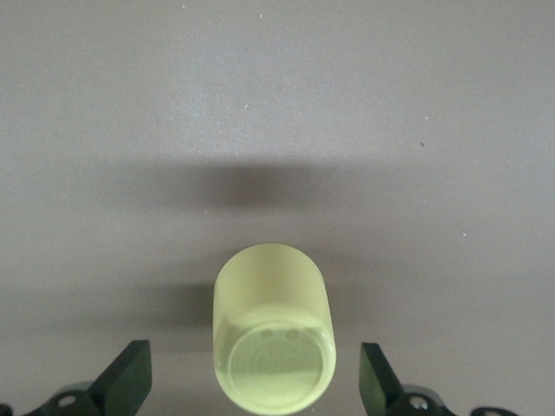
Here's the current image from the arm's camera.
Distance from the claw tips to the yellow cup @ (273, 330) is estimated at 1.7 centimetres.
